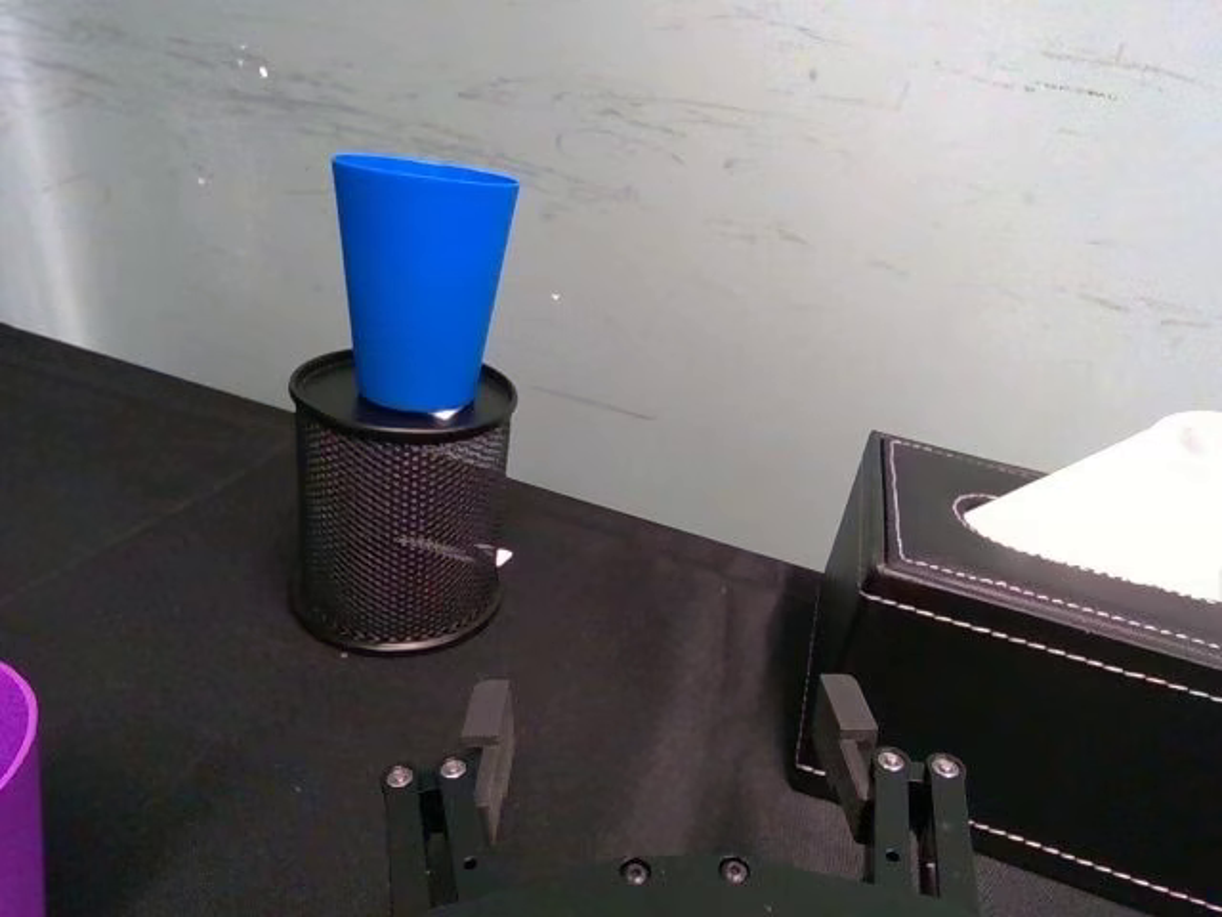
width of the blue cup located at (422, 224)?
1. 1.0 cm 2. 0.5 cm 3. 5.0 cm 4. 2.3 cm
3
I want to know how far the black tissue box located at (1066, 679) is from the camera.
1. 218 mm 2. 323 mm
1
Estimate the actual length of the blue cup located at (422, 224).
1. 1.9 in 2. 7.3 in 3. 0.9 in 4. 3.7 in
4
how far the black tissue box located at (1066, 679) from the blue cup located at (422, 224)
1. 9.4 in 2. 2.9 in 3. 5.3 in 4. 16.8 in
1
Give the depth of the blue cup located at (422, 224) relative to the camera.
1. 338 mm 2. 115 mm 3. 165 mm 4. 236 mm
4
